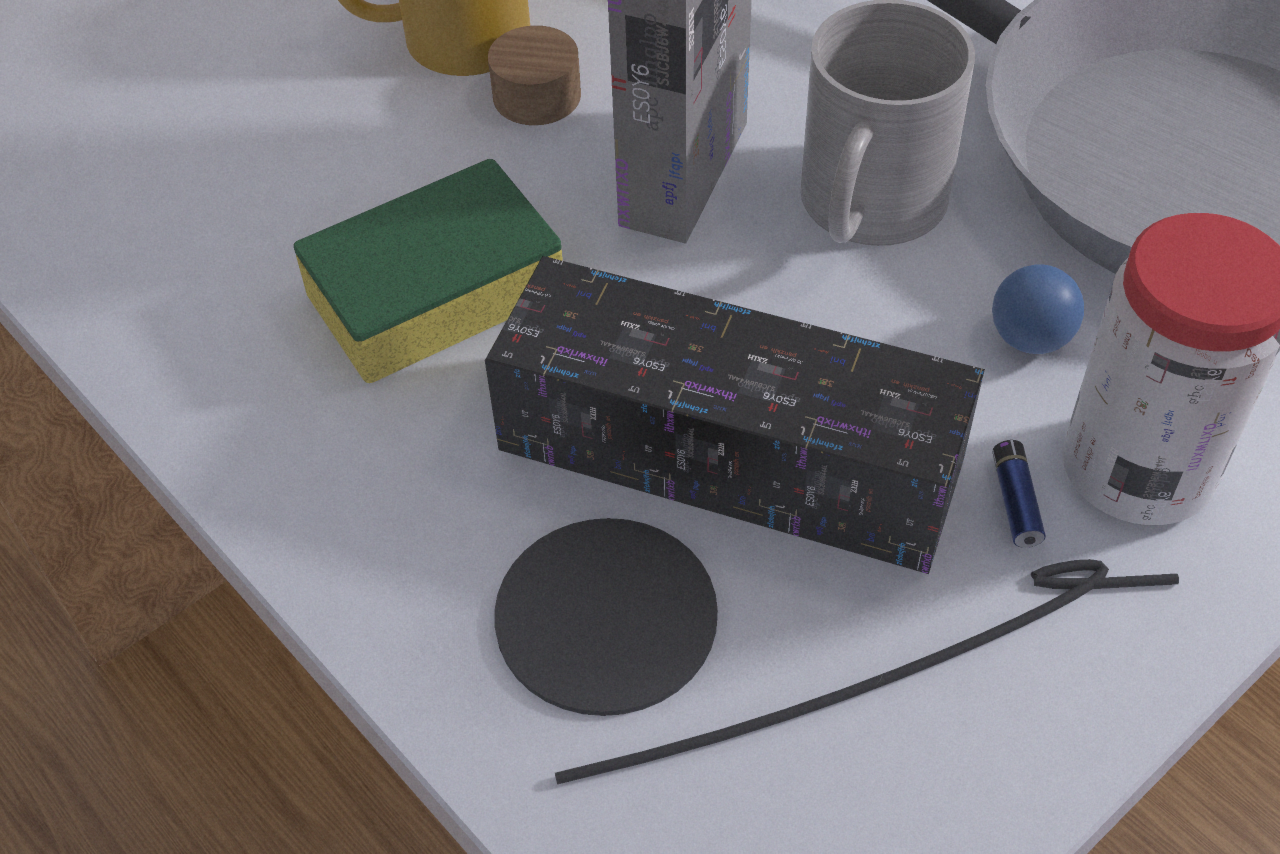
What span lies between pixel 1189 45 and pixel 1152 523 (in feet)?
1.103

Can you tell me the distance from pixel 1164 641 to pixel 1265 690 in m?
0.992

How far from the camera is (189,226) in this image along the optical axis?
0.844 metres

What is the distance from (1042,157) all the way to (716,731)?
383 millimetres

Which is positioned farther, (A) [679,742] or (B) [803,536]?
(B) [803,536]

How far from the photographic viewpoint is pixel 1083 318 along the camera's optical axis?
0.791 meters

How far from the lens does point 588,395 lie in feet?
2.260

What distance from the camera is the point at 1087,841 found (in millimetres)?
631

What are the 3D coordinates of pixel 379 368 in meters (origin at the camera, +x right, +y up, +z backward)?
(-0.125, 0.028, -0.769)

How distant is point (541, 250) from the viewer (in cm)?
77.5

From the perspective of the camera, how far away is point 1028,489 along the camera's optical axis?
712 millimetres

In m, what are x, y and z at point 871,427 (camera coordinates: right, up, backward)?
(0.097, 0.000, -0.668)

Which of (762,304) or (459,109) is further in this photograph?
(459,109)

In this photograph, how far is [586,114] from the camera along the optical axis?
890mm

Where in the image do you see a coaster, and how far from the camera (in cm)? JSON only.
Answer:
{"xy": [606, 616], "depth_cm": 68.8}

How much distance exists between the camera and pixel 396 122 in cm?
89.0

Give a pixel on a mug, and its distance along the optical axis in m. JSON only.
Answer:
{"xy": [884, 133], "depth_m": 0.764}

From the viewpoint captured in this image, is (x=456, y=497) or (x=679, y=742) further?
(x=456, y=497)

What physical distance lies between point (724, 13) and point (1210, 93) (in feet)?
0.970
